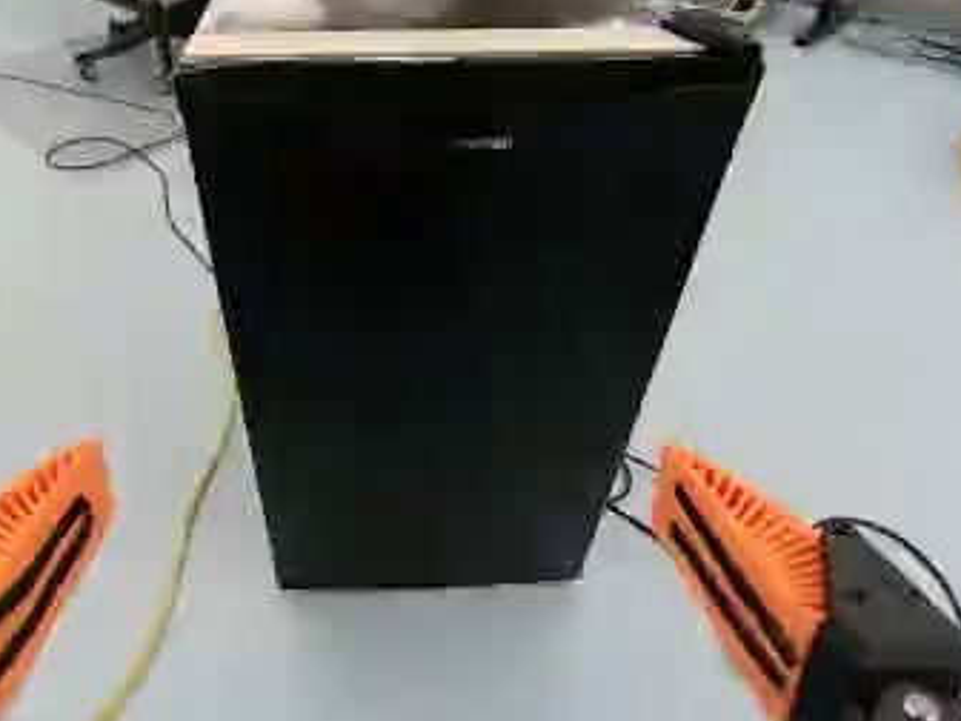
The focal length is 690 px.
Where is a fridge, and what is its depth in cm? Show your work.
Pixel: (470, 316)
Endpoints: (212, 272), (700, 247)
Apparent size = sqrt((700 - 212)**2 + (272 - 247)**2) = 489 px
Real size ~ 45.6 cm
Distance = focal length * real size / apparent size = 690 * 45.6 / 489 = 64.3 cm
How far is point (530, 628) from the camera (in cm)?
97.6
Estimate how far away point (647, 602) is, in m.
1.008
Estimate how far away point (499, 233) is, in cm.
61.7
